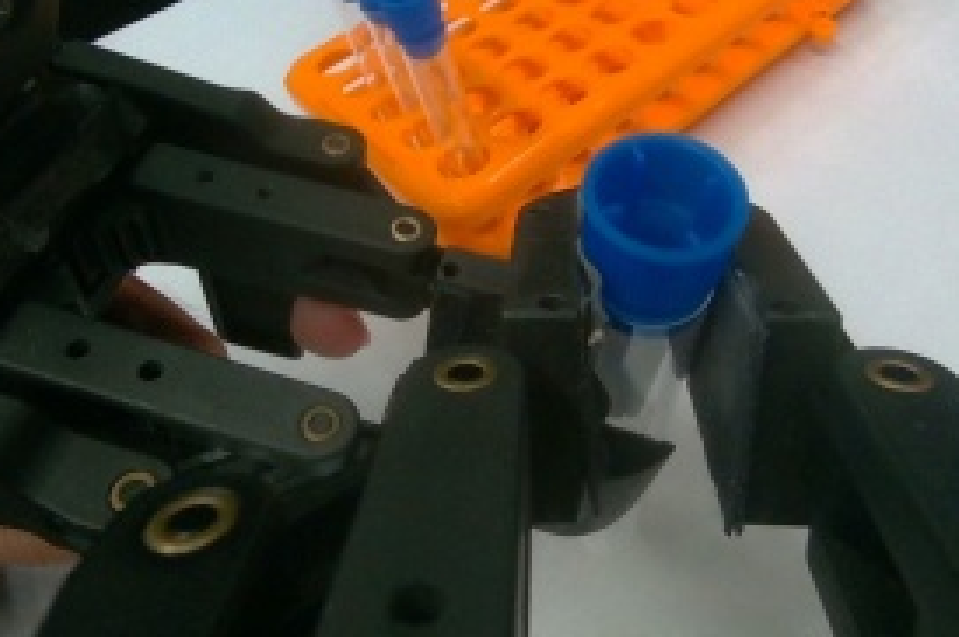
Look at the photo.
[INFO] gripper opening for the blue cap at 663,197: 17 mm.
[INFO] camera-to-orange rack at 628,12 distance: 302 mm.
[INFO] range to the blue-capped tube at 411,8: 201 mm.
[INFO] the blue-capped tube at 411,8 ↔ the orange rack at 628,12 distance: 124 mm.
